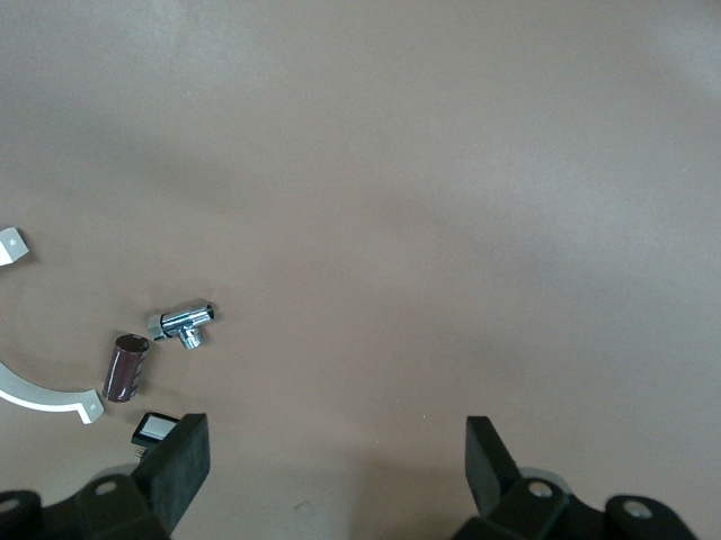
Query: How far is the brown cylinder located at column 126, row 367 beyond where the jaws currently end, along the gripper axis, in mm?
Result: About 244 millimeters along the axis.
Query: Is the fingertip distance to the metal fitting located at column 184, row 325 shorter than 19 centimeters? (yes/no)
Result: no
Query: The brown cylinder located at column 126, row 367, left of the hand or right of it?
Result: I'd say left.
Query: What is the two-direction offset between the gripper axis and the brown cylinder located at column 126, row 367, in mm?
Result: Move the gripper 215 millimeters to the left and 47 millimeters down.
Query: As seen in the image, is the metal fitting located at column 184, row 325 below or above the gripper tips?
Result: In the image, the metal fitting located at column 184, row 325 is above the gripper tips.
